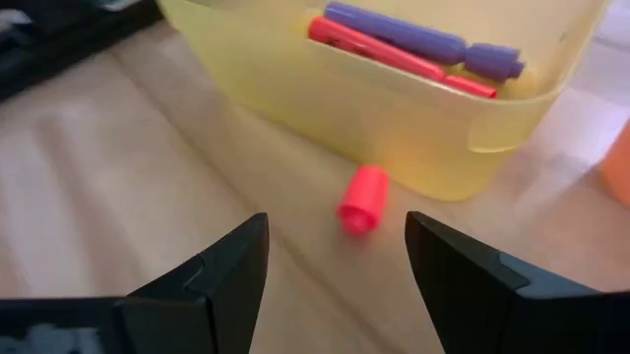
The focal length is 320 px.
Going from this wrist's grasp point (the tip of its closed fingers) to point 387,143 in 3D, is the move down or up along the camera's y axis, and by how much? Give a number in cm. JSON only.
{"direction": "up", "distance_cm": 3.2}

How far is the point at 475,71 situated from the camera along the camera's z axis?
172 millimetres

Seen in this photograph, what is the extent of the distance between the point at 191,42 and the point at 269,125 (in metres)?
0.061

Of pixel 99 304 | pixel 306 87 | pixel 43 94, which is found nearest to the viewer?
pixel 99 304

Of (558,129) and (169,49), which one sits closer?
(558,129)

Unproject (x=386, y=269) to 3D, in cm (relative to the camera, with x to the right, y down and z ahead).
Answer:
(2.9, 3.8, 13.0)

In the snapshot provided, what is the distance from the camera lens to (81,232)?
16.4 centimetres

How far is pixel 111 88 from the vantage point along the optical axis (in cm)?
23.7

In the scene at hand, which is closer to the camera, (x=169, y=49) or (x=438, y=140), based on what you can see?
(x=438, y=140)

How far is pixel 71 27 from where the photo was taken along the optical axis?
24.7 centimetres

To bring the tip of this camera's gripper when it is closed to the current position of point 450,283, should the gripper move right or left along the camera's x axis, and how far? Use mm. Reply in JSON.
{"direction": "right", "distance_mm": 24}

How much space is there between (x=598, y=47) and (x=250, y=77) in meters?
0.200

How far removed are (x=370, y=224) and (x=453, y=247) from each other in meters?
0.060

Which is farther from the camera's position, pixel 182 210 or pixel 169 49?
pixel 169 49

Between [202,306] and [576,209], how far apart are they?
0.150m

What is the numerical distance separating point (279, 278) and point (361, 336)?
0.131 feet

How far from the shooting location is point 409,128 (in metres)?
0.113

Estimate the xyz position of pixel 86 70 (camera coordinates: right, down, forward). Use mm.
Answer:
(-184, -85, 257)

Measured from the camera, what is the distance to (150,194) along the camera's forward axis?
6.77 inches

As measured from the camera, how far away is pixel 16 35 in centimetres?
24.1

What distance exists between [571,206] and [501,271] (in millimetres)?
97

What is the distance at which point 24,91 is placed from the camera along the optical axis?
250 millimetres

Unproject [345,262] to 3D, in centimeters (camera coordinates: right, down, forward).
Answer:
(1.3, 3.6, 13.5)

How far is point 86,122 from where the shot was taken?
21.8 cm

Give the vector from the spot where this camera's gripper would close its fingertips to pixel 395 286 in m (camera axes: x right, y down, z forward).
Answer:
(0.021, 0.025, 0.017)

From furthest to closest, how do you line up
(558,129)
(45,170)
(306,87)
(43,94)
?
(43,94), (45,170), (558,129), (306,87)

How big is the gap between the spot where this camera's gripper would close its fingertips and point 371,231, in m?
0.035
